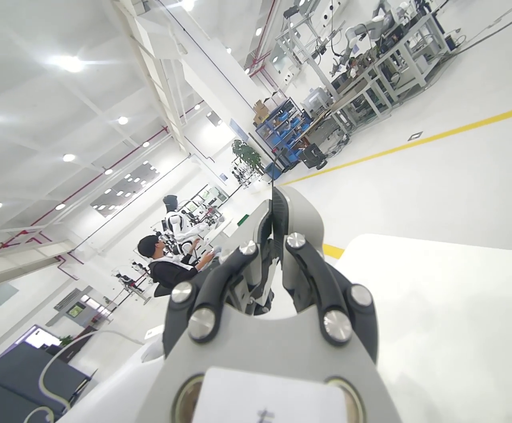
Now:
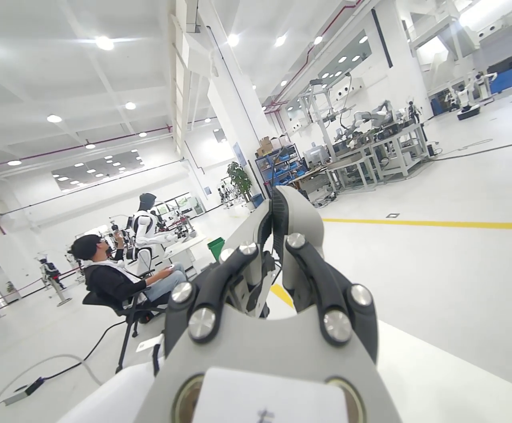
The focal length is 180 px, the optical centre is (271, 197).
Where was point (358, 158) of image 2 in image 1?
[363, 85]
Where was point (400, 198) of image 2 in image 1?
[422, 113]
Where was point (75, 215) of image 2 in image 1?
[125, 233]
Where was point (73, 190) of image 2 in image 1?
[113, 214]
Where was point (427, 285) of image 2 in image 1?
[464, 194]
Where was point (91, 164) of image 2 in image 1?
[117, 187]
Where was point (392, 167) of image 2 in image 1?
[405, 81]
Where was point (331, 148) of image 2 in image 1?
[330, 87]
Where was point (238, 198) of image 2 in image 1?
[253, 174]
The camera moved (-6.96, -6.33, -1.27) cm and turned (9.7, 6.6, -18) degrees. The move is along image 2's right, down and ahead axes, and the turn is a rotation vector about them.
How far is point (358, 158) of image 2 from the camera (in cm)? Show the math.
Same point in image 1: (363, 85)
Lens distortion: small
With the camera's turn undone = (363, 85) rotated by (-9.7, -6.6, 18) degrees = (355, 154)
Parallax in y = 154 − 158 = -4 px, too small to triangulate
Depth ≈ 363.6 cm
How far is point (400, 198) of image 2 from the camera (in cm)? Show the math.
Same point in image 1: (422, 113)
Lens distortion: small
With the camera's turn undone = (422, 113) rotated by (-9.7, -6.6, 18) degrees = (396, 193)
Parallax in y = 193 − 198 = -5 px, too small to triangulate
Depth ≈ 260.9 cm
